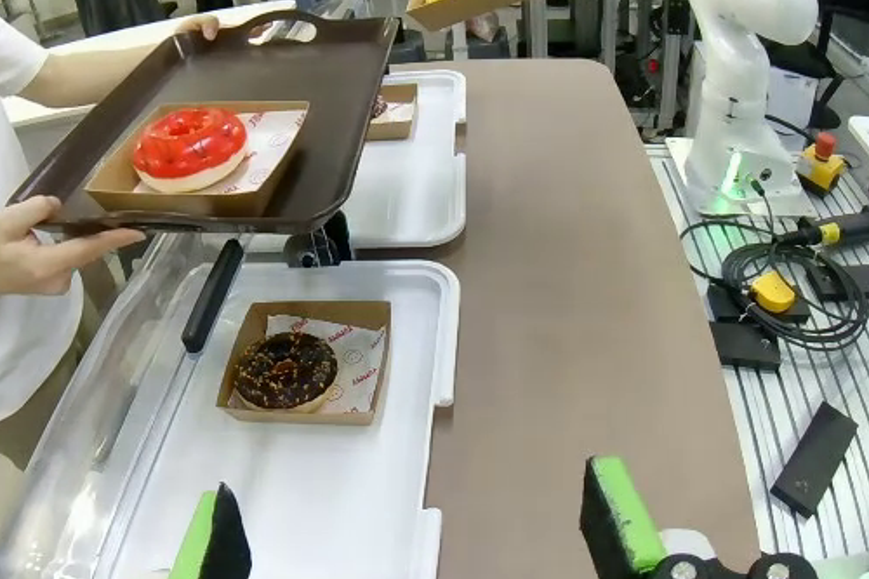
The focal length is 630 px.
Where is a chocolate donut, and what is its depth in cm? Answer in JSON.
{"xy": [284, 372], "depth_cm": 55.4}
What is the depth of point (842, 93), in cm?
252.0
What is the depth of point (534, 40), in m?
2.226
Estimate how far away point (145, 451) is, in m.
0.542
